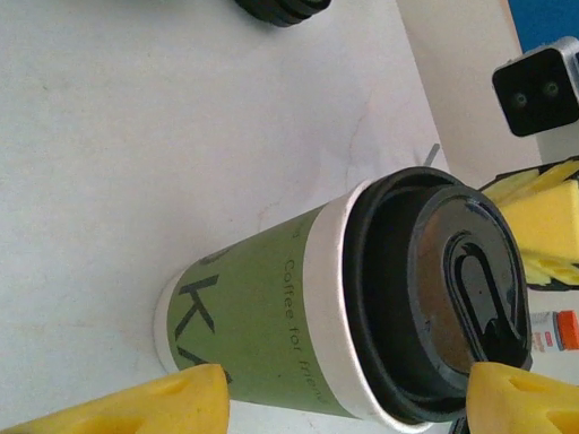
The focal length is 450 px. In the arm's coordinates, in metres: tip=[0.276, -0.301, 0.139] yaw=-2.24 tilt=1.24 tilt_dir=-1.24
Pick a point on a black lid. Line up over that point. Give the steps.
Black lid: at (452, 289)
Spot straight below the gripper: (52, 411)
Error right in the picture ~ 0.044 m
Error up in the picture ~ 0.031 m
Picture right, in the arm's axes = (cos(yaw), sin(yaw)) = (cos(-2.24), sin(-2.24)) = (-0.620, -0.784)
Picture up, in the arm's axes = (-sin(yaw), cos(yaw)) = (0.784, -0.620)
Move = error right * picture right + error up * picture up = 0.044 * (-0.620, -0.784) + 0.031 * (0.784, -0.620) = (-0.003, -0.054) m
New position = tip + move = (0.276, -0.301) + (-0.003, -0.054) = (0.273, -0.355) m
Length of the move = sqrt((-0.003)**2 + (-0.054)**2) = 0.054 m
Lined up before moving (within 0.02 m)? 0.054 >= 0.02, so no
